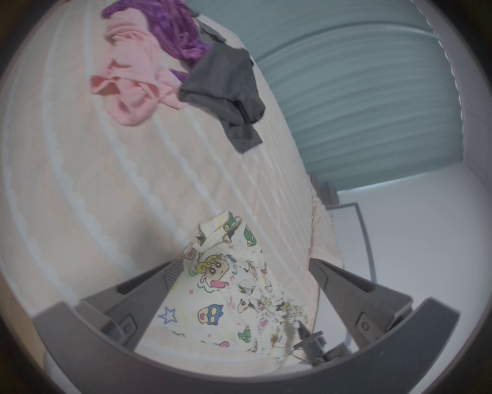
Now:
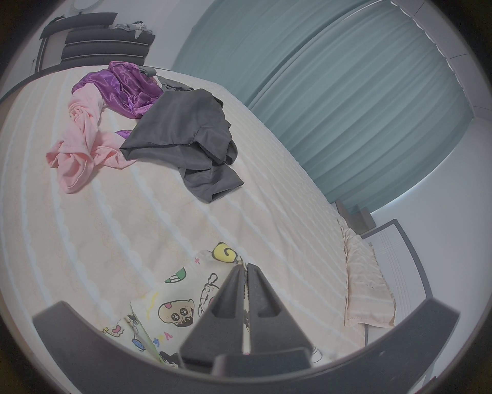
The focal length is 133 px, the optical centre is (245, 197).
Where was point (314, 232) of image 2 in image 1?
[295, 192]
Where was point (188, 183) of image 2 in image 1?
[229, 134]
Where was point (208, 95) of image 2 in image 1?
[247, 57]
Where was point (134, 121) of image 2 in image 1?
[178, 62]
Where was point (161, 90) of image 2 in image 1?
[198, 34]
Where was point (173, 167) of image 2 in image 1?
[216, 117]
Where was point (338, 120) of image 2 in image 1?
[336, 105]
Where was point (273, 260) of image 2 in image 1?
[273, 204]
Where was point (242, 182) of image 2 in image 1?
[261, 142]
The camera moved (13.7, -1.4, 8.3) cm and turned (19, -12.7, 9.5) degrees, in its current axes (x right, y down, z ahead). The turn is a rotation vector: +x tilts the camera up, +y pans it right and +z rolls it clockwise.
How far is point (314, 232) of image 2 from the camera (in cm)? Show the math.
Match in image 1: (295, 192)
Lens distortion: too large to triangulate
Depth by eye ≈ 53.1 cm
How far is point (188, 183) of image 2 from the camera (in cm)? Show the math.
Match in image 1: (229, 134)
Lens distortion: small
Corrected for the turn = (229, 134) rotated by (-19, 12.7, -9.5) degrees = (253, 183)
Disparity in x = 253 - 188 = 65 px
Pixels from centre = 253 - 245 = 8 px
Depth = (focal length * move right - pixels from centre * move ahead) / disparity = (133 * 13.7 - 8 * 8.3) / 65 = (1822.1 - 66.4) / 65 = 1755.7 / 65 = 27.0 cm
